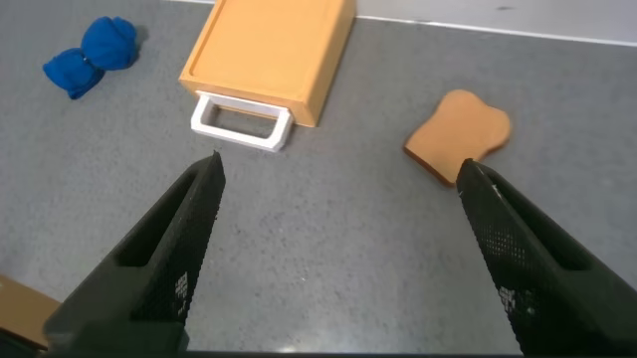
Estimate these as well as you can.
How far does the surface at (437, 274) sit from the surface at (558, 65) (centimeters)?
32.7cm or so.
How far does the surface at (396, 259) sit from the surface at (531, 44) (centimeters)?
35.5cm or so.
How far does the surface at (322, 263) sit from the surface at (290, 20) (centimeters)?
33.6cm or so.
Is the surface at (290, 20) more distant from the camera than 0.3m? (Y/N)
Y
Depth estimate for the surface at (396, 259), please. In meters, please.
Its depth is about 0.397m.
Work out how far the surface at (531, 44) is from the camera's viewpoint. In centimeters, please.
Its depth is about 44.7cm.
